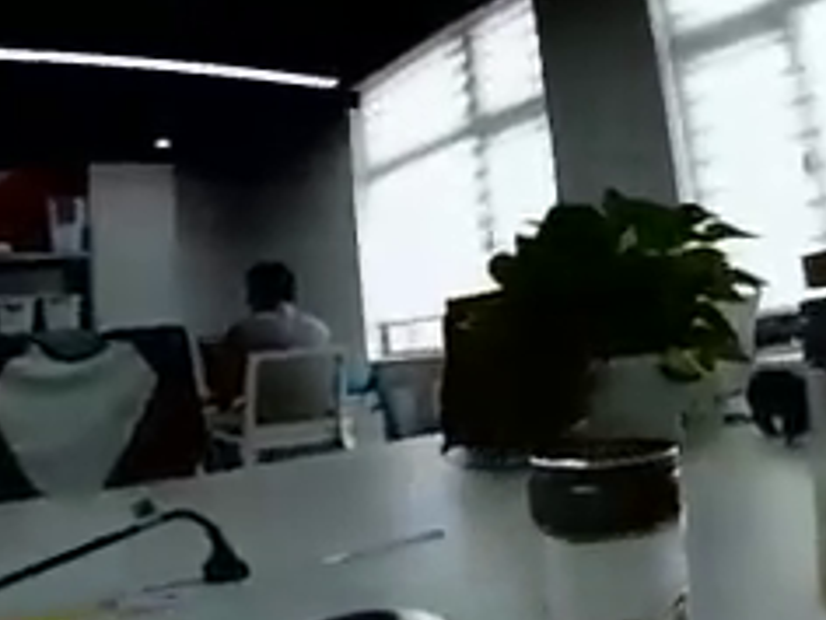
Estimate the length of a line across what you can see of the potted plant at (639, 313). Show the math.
True span ≈ 36.8 cm
Opposite edges: (481, 317), (726, 311)
Span in pixels = √((726 - 481)² + (317 - 311)²) = 245 px
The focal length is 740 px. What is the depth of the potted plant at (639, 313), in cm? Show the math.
Distance = focal length × true span / span in pixels = 740 × 36.8 / 245 = 111.2 cm
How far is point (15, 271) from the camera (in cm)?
422.9
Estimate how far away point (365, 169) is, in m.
4.538
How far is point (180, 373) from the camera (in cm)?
115.7
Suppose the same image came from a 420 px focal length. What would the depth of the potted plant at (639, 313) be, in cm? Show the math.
Distance = focal length × true span / span in pixels = 420 × 36.8 / 245 = 63.1 cm
